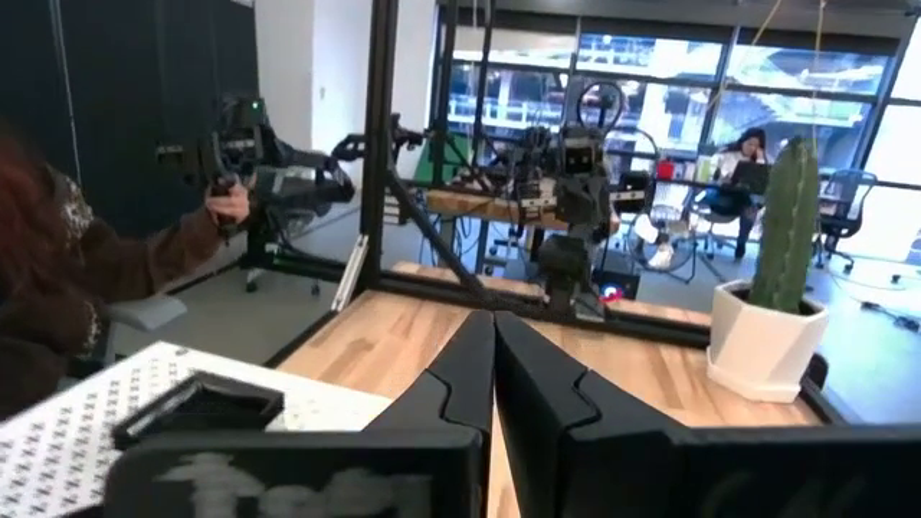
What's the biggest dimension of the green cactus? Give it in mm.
237 mm.
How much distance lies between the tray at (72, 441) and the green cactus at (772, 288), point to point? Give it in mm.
774 mm.
